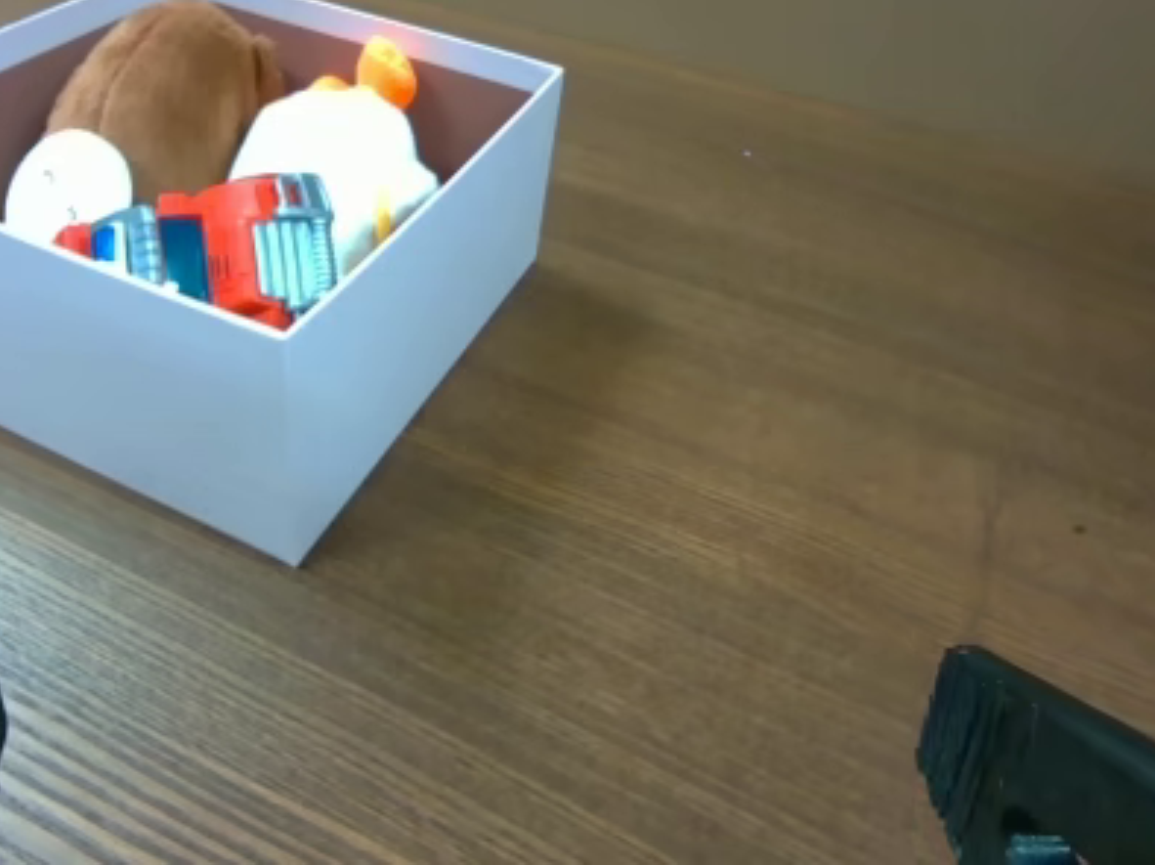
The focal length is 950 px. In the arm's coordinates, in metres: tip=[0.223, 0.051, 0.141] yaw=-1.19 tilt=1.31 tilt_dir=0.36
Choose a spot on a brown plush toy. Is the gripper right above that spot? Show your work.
Brown plush toy: at (174, 83)
Going straight down, the gripper lands: below the image
Gap right in the image ≈ -0.108 m
Gap up in the image ≈ 0.275 m
Image right, in the arm's axes = (cos(yaw), sin(yaw)) = (cos(-1.19), sin(-1.19)) = (0.372, -0.928)
Image up, in the arm's axes = (-sin(yaw), cos(yaw)) = (0.928, 0.372)
Move = gap right × image right + gap up × image up = -0.108 × (0.372, -0.928) + 0.275 × (0.928, 0.372) = (0.215, 0.203) m
Goal = tip + move = (0.223, 0.051) + (0.215, 0.203) = (0.438, 0.254) m
Distance to move = √(0.215² + 0.203²) = 0.296 m
Lined up (within 0.02 m)? 0.296 ≥ 0.02, so no
